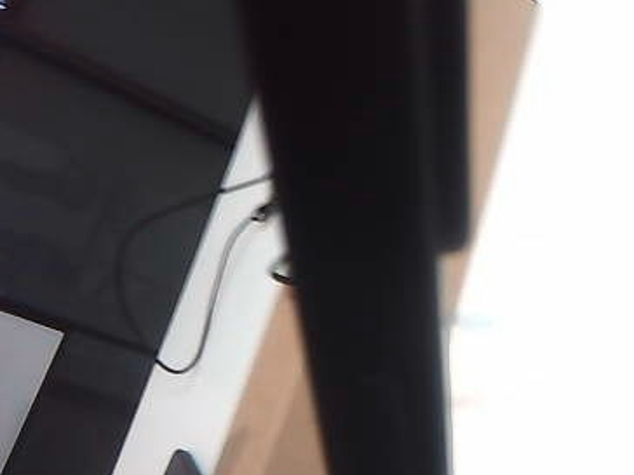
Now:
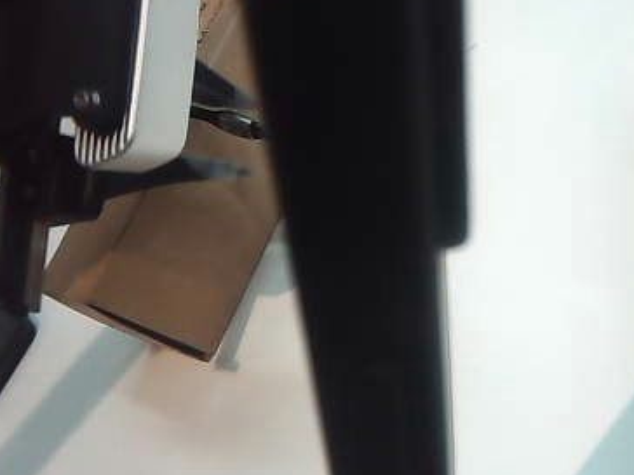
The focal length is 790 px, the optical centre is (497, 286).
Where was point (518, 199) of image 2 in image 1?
out of view
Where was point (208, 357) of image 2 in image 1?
out of view
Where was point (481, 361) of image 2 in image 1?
out of view
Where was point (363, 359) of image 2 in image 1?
on the gripper
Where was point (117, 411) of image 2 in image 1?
out of view
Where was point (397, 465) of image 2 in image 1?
on the gripper
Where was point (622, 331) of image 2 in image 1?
out of view
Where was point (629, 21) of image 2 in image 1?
out of view
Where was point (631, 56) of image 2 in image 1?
out of view
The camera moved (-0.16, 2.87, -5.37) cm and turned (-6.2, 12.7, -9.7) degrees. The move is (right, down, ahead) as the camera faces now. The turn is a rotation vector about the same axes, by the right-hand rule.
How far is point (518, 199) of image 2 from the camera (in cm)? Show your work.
Same point in image 1: out of view, so can't triangulate
Depth ≈ 31.6 cm
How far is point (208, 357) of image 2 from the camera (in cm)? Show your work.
Same point in image 1: out of view, so can't triangulate
Depth ≈ 39.5 cm
